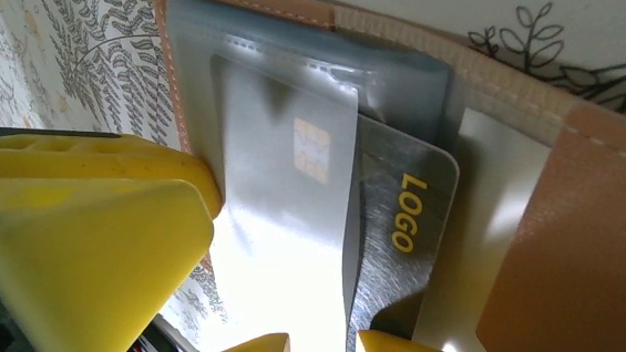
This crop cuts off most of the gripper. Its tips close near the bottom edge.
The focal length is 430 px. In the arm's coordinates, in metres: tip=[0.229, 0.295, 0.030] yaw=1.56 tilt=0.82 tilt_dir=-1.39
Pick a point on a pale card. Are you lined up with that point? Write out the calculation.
Pale card: at (283, 175)
Spot straight below the gripper: (359, 321)
Offset right in the picture ≈ -0.022 m
Offset up in the picture ≈ 0.032 m
Picture right, in the arm's axes = (cos(yaw), sin(yaw)) = (cos(1.56), sin(1.56)) = (0.011, 1.000)
Picture up, in the arm's axes = (-sin(yaw), cos(yaw)) = (-1.000, 0.011)
Move = offset right × picture right + offset up × picture up = -0.022 × (0.011, 1.000) + 0.032 × (-1.000, 0.011) = (-0.032, -0.022) m
Goal = tip + move = (0.229, 0.295) + (-0.032, -0.022) = (0.197, 0.273) m
Distance to move = √((-0.032)² + (-0.022)²) = 0.039 m
Lined up (within 0.02 m)? 0.039 ≥ 0.02, so no
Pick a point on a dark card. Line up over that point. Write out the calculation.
Dark card: at (404, 215)
Spot straight below the gripper: (359, 321)
Offset right in the picture ≈ 0.009 m
Offset up in the picture ≈ 0.036 m
Picture right, in the arm's axes = (cos(yaw), sin(yaw)) = (cos(1.56), sin(1.56)) = (0.011, 1.000)
Picture up, in the arm's axes = (-sin(yaw), cos(yaw)) = (-1.000, 0.011)
Move = offset right × picture right + offset up × picture up = 0.009 × (0.011, 1.000) + 0.036 × (-1.000, 0.011) = (-0.036, 0.009) m
Goal = tip + move = (0.229, 0.295) + (-0.036, 0.009) = (0.193, 0.304) m
Distance to move = √((-0.036)² + 0.009²) = 0.037 m
Lined up to begin with (within 0.02 m)? 0.037 ≥ 0.02, so no
